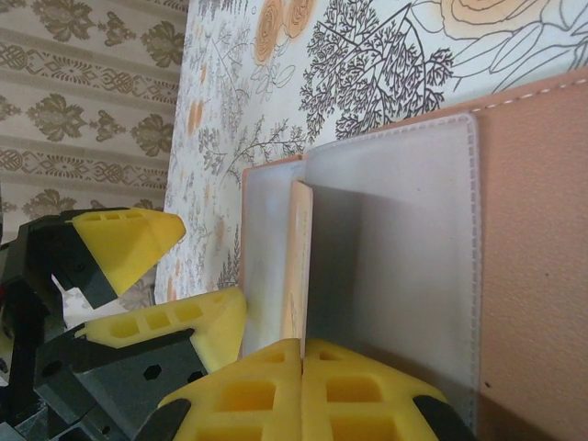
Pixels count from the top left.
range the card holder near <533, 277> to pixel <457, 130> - 3.3 cm
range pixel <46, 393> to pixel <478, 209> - 13.0 cm
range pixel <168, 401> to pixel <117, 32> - 61.1 cm
